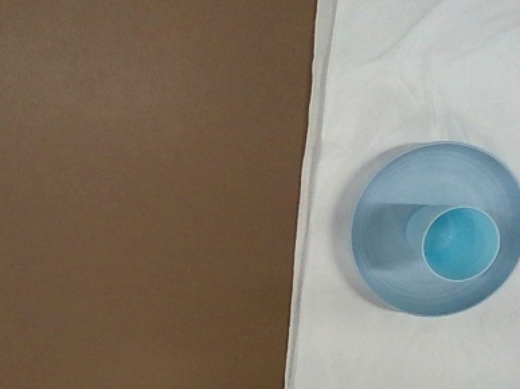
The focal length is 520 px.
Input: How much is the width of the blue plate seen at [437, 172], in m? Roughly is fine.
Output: 0.20 m or so.
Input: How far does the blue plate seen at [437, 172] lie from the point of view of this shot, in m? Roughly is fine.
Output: Somewhere near 0.58 m.
